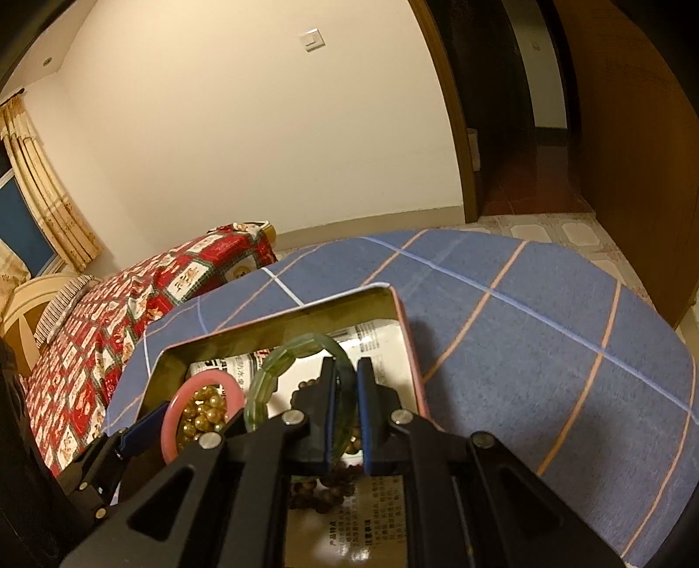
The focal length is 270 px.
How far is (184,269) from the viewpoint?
42.2 cm

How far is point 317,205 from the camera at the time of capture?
4.395 ft

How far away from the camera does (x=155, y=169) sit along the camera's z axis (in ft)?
4.223

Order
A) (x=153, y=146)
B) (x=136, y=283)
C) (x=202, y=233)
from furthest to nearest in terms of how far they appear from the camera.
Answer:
1. (x=202, y=233)
2. (x=153, y=146)
3. (x=136, y=283)

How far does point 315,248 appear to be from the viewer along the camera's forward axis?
0.280m

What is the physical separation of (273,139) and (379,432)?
1.348 meters

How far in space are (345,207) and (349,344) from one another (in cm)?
124.2

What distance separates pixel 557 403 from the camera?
0.098 metres

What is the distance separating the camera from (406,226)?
1322 millimetres

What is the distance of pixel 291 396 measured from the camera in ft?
0.551

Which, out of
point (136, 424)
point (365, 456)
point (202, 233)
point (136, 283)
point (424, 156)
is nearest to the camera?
point (365, 456)

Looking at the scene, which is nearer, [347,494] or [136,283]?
[347,494]

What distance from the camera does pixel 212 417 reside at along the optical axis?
157mm

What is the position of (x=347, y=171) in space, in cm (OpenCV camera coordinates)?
(2.7, -60.1, 116.5)

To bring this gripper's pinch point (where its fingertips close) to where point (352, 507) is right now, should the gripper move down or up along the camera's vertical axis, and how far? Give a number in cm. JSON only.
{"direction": "down", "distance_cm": 7.0}

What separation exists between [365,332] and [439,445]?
0.117 m

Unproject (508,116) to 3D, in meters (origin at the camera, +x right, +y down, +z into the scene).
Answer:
(1.611, -1.751, 1.747)

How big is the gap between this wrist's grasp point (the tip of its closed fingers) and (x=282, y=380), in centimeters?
6.9

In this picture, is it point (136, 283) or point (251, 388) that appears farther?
point (136, 283)

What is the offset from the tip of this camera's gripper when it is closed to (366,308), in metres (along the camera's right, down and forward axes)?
(0.015, -0.030, 0.036)

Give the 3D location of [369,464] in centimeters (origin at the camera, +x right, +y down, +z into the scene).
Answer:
(0.8, 4.5, 6.3)

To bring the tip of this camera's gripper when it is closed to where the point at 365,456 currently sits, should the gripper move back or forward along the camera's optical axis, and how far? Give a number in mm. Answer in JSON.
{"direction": "back", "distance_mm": 64}

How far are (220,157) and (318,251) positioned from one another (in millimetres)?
1331

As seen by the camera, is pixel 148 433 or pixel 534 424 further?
pixel 148 433

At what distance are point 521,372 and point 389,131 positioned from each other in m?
1.153

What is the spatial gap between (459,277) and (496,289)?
0.030 m

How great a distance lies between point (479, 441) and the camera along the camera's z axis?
0.200 feet
